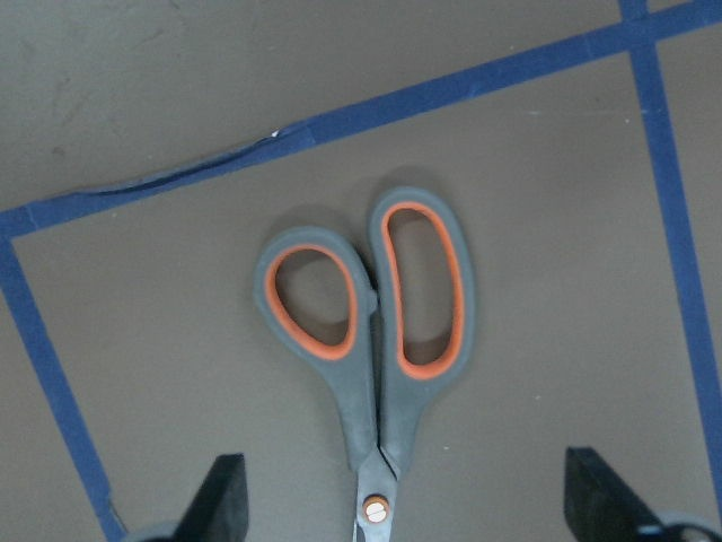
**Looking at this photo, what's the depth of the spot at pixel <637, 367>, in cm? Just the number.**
20.2

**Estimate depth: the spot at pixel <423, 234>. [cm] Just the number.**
19.1

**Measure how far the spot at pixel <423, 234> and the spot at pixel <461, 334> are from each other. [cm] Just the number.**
4.0

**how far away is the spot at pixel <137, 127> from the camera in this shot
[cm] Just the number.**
18.2

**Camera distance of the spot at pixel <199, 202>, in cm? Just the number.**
18.7

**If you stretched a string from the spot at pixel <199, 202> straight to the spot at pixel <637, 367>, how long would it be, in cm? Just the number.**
17.7

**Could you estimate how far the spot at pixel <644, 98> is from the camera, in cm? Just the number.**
18.7

